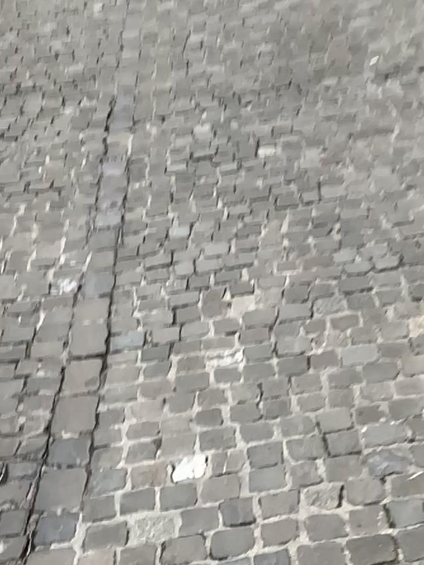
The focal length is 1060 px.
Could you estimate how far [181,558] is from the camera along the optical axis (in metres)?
2.38

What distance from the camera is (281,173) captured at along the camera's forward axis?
14.0ft

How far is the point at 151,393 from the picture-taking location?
9.82 ft

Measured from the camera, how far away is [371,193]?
3.99 m

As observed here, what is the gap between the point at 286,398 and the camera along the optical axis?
9.46 feet

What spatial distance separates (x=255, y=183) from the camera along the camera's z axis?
4.21m

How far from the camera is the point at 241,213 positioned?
3.98 meters

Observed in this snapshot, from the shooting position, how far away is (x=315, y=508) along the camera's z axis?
245 centimetres
